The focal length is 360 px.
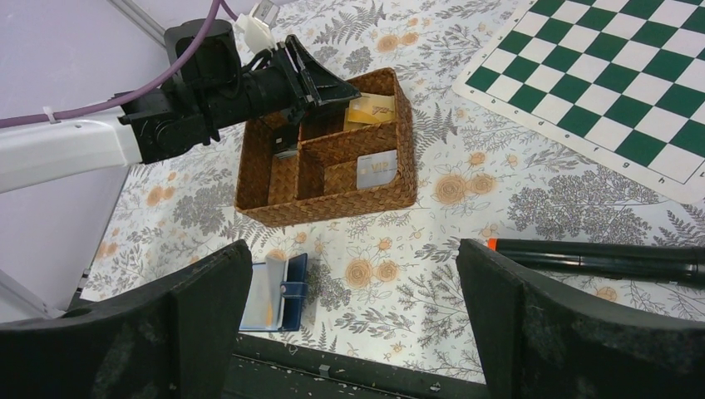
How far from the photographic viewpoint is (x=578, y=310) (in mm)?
74

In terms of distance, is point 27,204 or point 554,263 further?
point 27,204

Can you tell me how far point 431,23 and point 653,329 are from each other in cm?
66.2

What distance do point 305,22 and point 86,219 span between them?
66.9cm

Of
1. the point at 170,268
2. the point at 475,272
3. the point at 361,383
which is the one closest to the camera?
the point at 475,272

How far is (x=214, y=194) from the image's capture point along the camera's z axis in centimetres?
67.8

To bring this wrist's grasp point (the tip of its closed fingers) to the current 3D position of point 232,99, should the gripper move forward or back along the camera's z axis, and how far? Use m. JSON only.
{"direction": "forward", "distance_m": 0.267}

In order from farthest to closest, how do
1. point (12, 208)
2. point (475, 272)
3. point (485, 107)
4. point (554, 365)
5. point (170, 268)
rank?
point (12, 208)
point (170, 268)
point (485, 107)
point (475, 272)
point (554, 365)

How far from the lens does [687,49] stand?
0.436 metres

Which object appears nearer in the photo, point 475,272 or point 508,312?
point 508,312

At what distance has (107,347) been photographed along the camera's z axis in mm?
64

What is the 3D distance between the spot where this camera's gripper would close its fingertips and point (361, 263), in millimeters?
363

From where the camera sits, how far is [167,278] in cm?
10.3

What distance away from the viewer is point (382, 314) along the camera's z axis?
46.9 centimetres

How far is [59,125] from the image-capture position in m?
0.341

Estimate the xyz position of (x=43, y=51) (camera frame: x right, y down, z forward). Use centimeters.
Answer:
(-65.3, -31.7, 74.4)

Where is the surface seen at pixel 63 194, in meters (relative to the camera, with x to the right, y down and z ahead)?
(-0.641, -0.019, 0.779)

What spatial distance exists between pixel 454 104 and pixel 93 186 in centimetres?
82.5

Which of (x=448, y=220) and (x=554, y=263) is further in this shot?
(x=448, y=220)

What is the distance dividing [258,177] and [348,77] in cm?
24.2

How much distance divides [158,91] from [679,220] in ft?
1.892

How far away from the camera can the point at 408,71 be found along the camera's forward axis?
0.598 meters

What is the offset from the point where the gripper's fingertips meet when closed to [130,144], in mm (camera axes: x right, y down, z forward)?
(-232, -80, 220)

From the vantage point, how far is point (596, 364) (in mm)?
63

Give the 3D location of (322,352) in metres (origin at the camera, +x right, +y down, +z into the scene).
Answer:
(-0.047, 0.207, 0.497)

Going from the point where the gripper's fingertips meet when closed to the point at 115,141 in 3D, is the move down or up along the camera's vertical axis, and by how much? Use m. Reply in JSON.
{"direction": "up", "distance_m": 0.081}

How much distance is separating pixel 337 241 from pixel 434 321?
0.179m
